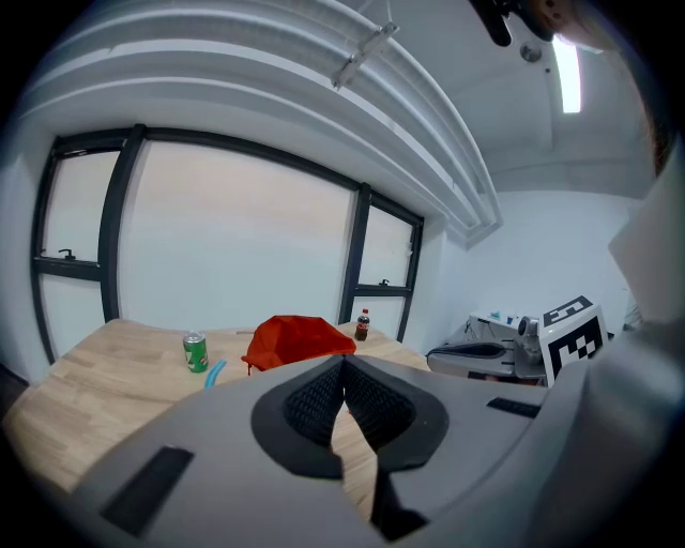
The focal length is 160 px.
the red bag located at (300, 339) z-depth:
0.336 m
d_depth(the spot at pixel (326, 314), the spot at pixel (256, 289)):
0.319 m
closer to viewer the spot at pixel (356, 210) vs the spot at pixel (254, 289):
the spot at pixel (254, 289)
